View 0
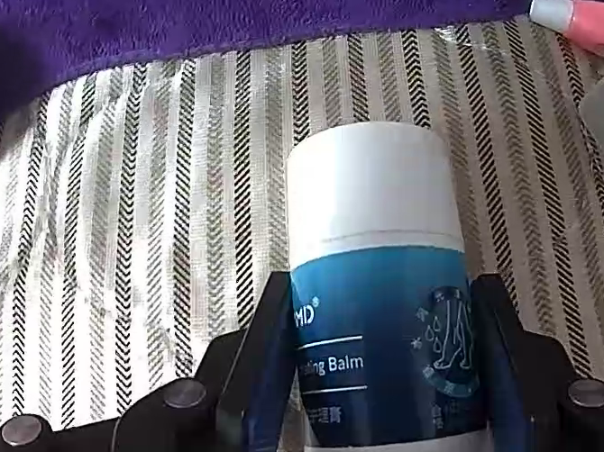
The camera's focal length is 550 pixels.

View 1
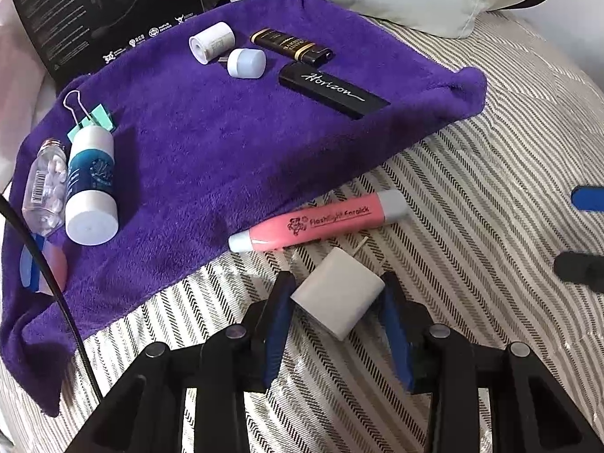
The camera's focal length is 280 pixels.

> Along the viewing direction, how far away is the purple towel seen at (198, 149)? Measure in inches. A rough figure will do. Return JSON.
{"answer_in": 6}
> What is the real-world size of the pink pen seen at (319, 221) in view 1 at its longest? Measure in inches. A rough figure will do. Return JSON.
{"answer_in": 4}
